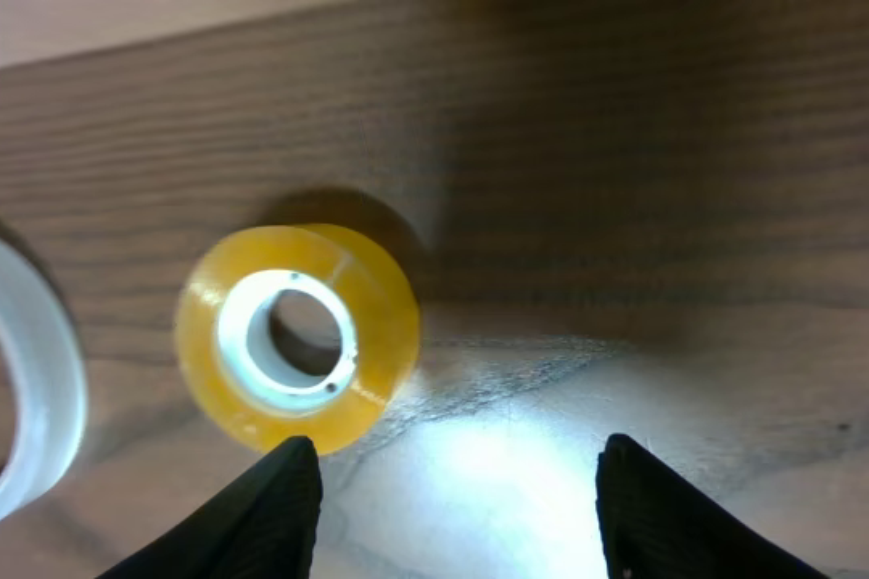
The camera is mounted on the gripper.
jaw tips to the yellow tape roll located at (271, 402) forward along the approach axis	3 centimetres
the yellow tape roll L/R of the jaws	left
